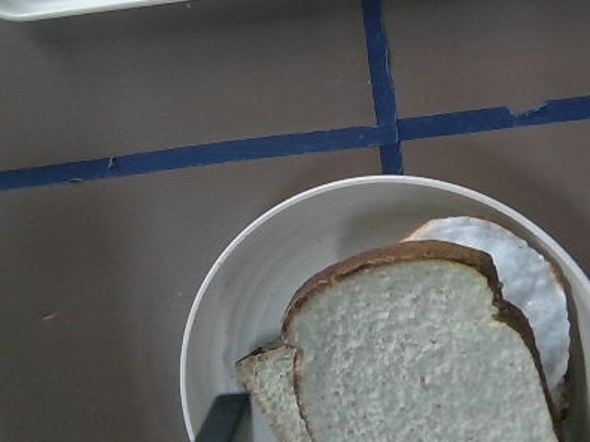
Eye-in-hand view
> How far must you still advance to be level with the fried egg at (522, 270)?
Along the tool axis, the fried egg at (522, 270) sits beyond the tool tip by 12.6 cm.
> How far must you still advance to be level with the bread at (425, 398)?
Along the tool axis, the bread at (425, 398) sits beyond the tool tip by 10.8 cm.
> Measure the sideways offset of the fried egg at (522, 270) from the jaws.
The arm's lateral step to align the jaws with the fried egg at (522, 270) is 4.8 cm to the right.
> Using the camera on my hand, how far up or down is the fried egg at (522, 270) from where I point?
In the tool frame, the up-or-down offset from the tool line to the fried egg at (522, 270) is 0.3 cm up.
